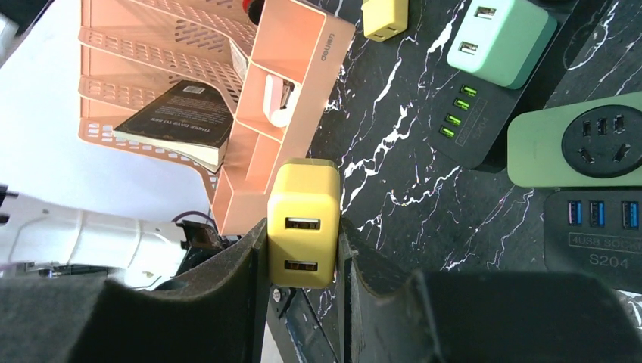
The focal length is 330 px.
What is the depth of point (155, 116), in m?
0.47
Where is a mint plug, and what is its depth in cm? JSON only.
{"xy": [500, 38], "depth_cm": 16.6}
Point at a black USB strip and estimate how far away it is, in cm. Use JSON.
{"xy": [598, 235], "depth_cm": 16.4}
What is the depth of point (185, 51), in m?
0.59
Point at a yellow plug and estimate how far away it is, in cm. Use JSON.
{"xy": [303, 222], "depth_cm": 12.1}
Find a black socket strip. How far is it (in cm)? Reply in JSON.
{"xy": [484, 122], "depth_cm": 21.5}
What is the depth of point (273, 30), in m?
0.39
